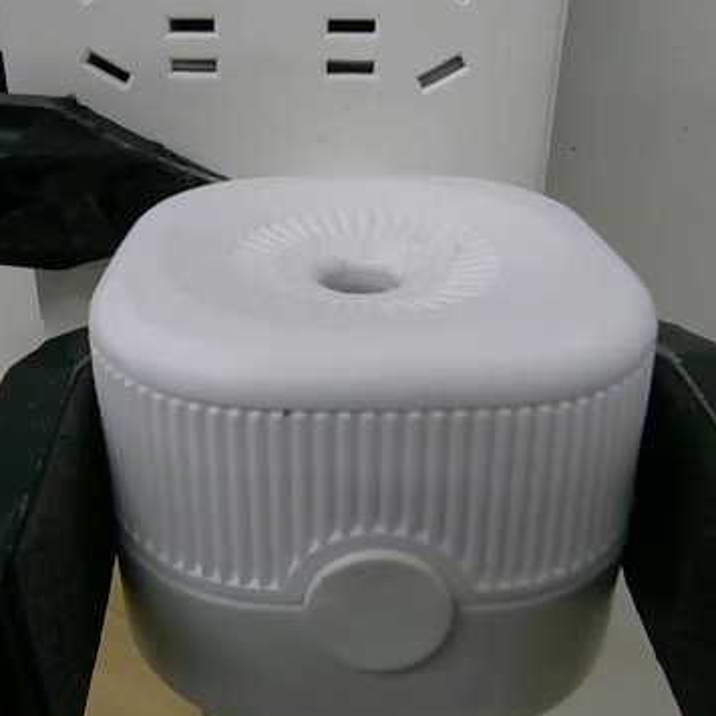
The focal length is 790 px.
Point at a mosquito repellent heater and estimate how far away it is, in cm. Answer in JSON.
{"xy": [369, 356], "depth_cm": 6.4}
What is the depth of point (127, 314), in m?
0.07
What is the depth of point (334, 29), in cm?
12.0
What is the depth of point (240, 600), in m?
0.07
